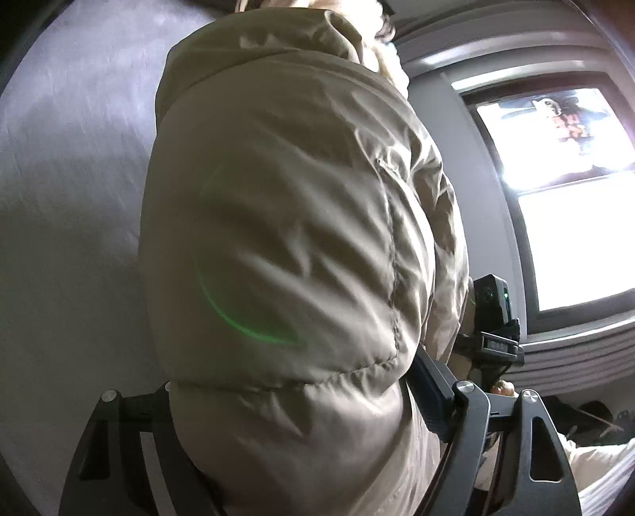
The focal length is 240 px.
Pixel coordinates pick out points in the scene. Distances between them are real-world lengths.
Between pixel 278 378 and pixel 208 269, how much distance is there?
3.4 centimetres

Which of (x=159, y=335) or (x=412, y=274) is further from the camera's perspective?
(x=412, y=274)

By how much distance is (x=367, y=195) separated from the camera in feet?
0.241

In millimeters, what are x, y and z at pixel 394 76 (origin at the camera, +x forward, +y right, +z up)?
(466, 195, 504)

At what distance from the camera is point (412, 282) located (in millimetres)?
82

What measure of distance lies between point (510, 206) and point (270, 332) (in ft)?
4.171

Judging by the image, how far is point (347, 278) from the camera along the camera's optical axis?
0.232ft

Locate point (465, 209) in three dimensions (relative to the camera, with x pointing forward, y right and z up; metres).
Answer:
(0.967, 0.680, 0.286)

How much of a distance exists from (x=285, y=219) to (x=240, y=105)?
40 millimetres

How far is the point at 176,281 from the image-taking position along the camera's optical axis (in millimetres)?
60

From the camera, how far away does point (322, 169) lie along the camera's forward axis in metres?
0.068

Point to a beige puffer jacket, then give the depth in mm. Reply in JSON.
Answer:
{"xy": [285, 199], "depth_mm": 63}

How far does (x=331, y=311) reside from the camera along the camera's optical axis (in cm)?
6.7

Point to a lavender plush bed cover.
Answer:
[72,199]

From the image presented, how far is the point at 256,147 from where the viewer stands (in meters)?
0.061

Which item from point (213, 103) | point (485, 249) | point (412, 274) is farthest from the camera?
point (485, 249)

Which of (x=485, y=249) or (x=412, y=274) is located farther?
(x=485, y=249)

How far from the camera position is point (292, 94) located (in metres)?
0.063

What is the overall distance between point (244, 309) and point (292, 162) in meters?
0.042

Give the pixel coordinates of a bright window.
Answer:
[575,218]
